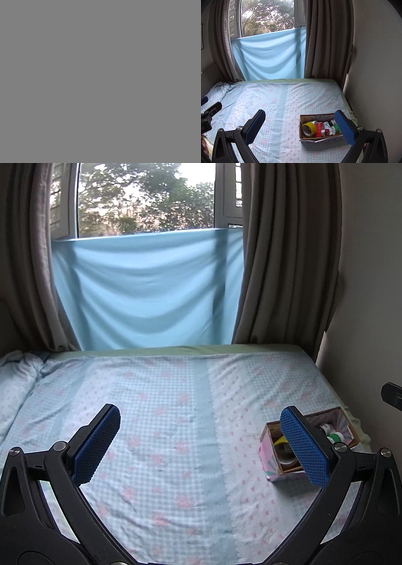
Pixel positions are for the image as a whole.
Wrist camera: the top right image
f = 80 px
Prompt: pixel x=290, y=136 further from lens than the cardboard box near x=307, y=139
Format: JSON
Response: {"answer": true}

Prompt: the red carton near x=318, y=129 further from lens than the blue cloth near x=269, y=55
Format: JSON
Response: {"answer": false}

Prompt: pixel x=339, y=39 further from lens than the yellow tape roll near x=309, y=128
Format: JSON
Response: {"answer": true}

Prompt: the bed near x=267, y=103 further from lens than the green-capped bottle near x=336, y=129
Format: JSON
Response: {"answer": true}

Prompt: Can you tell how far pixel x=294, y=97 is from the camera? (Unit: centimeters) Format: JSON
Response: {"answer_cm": 77.7}

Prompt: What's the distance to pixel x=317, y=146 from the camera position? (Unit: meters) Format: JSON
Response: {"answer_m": 0.398}

